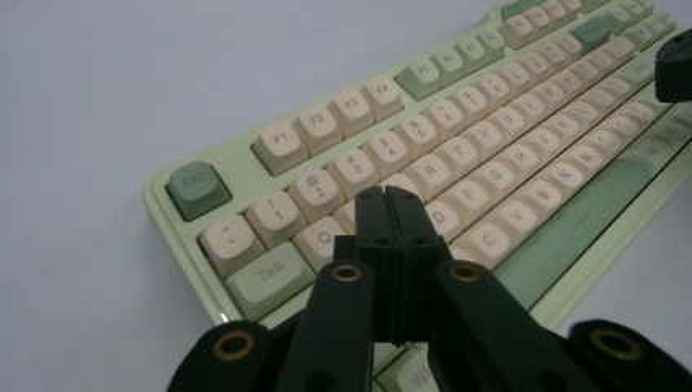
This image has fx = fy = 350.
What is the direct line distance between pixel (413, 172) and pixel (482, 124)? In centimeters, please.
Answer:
roughly 4.8 centimeters
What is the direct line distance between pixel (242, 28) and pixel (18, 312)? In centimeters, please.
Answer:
roughly 20.9 centimeters
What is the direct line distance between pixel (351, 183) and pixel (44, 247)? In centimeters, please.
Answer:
roughly 13.6 centimeters
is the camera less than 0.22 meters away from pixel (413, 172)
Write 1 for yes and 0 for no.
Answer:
1
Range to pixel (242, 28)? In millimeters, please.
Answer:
roughly 252 millimeters
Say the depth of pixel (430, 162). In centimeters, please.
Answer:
roughly 15.6 centimeters
